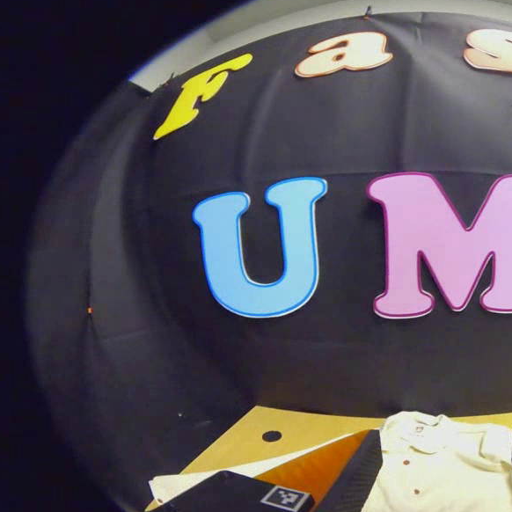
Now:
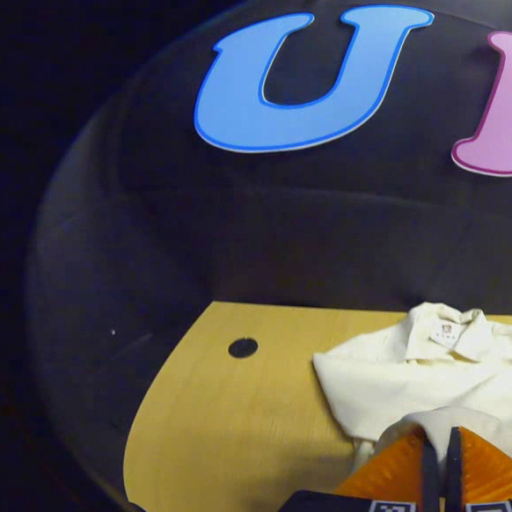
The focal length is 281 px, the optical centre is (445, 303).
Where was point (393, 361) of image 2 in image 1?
hidden
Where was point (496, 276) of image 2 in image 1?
[450, 387]
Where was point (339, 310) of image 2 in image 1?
[340, 417]
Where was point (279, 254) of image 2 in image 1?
[290, 380]
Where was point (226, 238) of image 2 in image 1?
[255, 368]
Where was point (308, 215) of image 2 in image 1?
[301, 356]
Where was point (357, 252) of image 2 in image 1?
[339, 379]
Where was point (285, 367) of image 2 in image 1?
[296, 453]
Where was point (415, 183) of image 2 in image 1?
[360, 330]
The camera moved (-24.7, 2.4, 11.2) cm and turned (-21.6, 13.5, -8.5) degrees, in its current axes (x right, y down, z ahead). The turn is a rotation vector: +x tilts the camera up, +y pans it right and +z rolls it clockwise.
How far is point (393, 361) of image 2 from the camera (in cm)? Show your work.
In image 1: hidden, so can't triangulate
Depth ~ 42.4 cm
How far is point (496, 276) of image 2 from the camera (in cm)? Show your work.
In image 1: (450, 387)
Lens distortion: too large to triangulate
Depth ~ 51.9 cm
